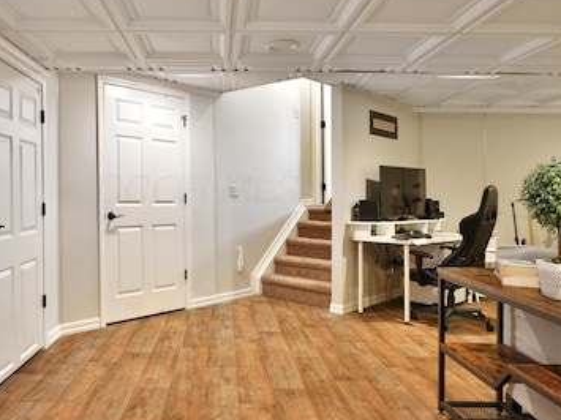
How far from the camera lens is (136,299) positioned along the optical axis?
4.09m

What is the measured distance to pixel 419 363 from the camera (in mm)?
3420

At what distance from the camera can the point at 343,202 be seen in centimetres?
470

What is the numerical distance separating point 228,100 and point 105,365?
121 inches

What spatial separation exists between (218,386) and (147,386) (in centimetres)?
44

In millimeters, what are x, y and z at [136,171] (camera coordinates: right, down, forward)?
(-1345, -360, 4018)

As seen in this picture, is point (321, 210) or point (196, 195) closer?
point (196, 195)

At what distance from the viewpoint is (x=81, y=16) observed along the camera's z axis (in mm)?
2426

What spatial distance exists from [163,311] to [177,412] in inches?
78.1

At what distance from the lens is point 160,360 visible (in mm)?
3159

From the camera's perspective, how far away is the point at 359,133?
4.98m

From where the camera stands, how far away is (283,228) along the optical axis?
574 cm

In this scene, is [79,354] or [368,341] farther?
[368,341]

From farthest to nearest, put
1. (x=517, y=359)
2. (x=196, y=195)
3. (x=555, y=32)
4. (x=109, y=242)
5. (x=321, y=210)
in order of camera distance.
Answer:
1. (x=321, y=210)
2. (x=196, y=195)
3. (x=109, y=242)
4. (x=555, y=32)
5. (x=517, y=359)

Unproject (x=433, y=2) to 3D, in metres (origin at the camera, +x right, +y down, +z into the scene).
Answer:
(0.81, -1.14, 2.61)

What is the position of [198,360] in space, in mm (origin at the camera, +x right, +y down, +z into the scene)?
(-601, 1068, 3206)

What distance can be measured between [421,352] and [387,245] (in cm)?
173

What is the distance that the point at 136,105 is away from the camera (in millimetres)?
3981

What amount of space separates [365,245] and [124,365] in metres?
2.80

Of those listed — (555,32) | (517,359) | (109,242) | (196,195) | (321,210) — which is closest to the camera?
(517,359)

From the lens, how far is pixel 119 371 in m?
2.92

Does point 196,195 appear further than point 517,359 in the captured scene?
Yes

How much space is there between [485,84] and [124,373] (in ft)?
14.1
